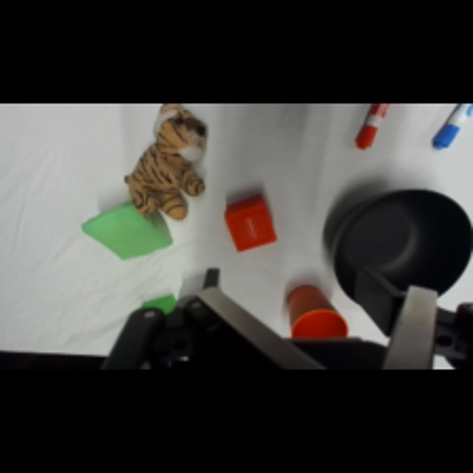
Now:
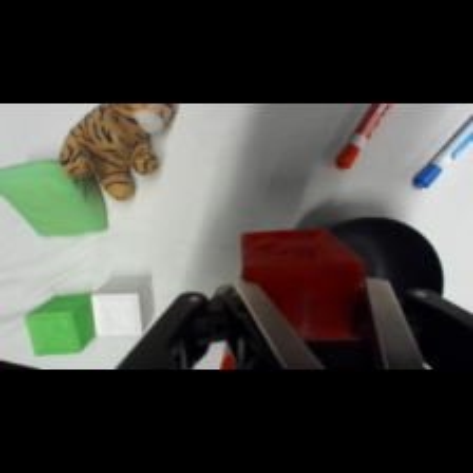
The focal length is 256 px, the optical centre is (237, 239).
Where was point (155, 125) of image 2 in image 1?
[196, 155]
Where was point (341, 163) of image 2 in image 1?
[361, 144]
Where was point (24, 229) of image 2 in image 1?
[108, 256]
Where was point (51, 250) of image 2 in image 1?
[133, 268]
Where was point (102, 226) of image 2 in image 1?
[168, 242]
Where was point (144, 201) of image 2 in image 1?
[196, 215]
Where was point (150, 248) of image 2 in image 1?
[209, 251]
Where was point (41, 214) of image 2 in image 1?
[123, 245]
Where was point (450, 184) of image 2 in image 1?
[471, 138]
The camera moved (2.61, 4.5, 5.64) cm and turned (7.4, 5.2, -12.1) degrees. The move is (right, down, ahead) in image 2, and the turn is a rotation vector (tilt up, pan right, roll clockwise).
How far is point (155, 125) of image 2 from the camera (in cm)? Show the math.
Match in image 1: (196, 155)
Lens distortion: small
Corrected for the turn = (196, 155) rotated by (-7.4, -5.2, 12.1) degrees = (189, 180)
Shift in y = 180 - 125 = 55 px
Pixels from centre = 180 - 239 = -59 px
Depth = (focal length * move down - pixels from centre * move ahead) / shift = (256 * 4.5 - (-59) * 5.64) / 55 = (1152 - (-332.76)) / 55 = 1484.76 / 55 = 27.0 cm
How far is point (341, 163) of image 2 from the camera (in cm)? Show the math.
Match in image 1: (361, 144)
Lens distortion: small
Corrected for the turn = (361, 144) rotated by (-7.4, -5.2, 12.1) degrees = (343, 206)
Shift in y = 206 - 163 = 43 px
Pixels from centre = 206 - 239 = -33 px
Depth = (focal length * move down - pixels from centre * move ahead) / shift = (256 * 4.5 - (-33) * 5.64) / 43 = (1152 - (-186.12)) / 43 = 1338.12 / 43 = 31.1 cm
